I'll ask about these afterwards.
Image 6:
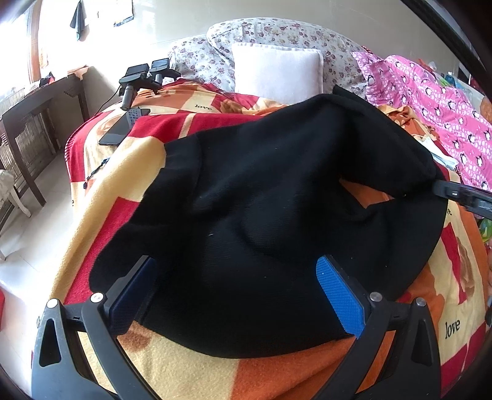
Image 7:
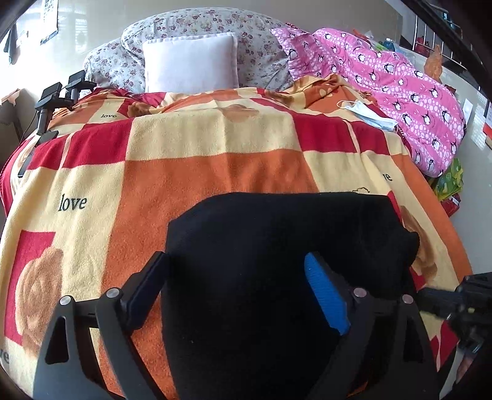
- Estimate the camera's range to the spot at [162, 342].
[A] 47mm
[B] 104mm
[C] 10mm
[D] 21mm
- B
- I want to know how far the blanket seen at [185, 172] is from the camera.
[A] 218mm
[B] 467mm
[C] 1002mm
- A
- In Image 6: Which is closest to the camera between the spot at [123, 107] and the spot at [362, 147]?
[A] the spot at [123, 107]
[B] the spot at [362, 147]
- B
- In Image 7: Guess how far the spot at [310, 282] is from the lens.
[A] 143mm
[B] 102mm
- B
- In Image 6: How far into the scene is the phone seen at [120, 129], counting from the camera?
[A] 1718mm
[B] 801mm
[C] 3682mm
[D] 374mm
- D
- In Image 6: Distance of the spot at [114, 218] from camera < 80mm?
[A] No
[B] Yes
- A
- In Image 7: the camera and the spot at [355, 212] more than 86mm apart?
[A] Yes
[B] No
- A
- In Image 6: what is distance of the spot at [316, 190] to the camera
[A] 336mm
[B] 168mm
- B
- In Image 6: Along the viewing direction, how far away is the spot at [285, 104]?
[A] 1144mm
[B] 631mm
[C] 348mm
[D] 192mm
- B
